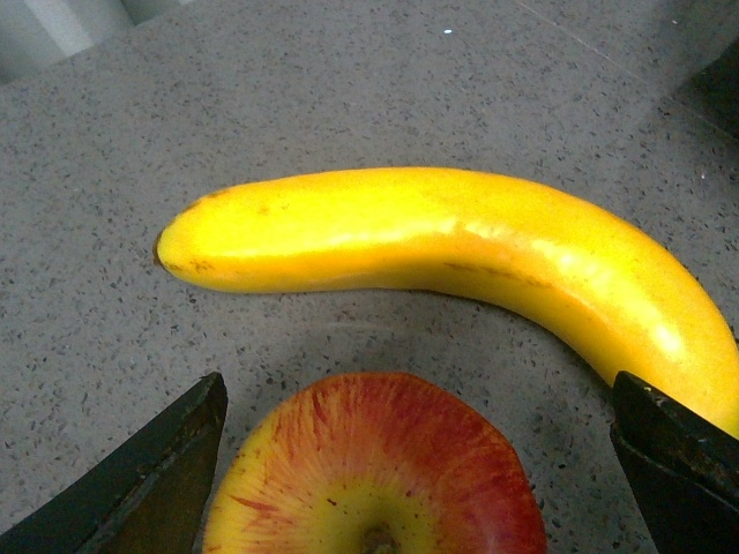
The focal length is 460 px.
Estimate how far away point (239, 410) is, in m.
0.152
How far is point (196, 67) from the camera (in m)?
0.241
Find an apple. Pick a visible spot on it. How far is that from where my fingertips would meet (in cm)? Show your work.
Where the fingertips would meet: pixel (409, 380), depth ≈ 10.2 cm
Apple: pixel (381, 474), depth ≈ 8.3 cm
Ahead = object depth − fingertip depth = 8.3 − 10.2 = -1.9 cm
Right of the fingertips ≈ -0.7 cm
Down from the fingertips ≈ 1.3 cm
Straight-line distance = √(ahead² + right² + down²) = √((-1.9)² + (-0.7)² + 1.3²) = 2.4 cm
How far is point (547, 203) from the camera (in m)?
0.137
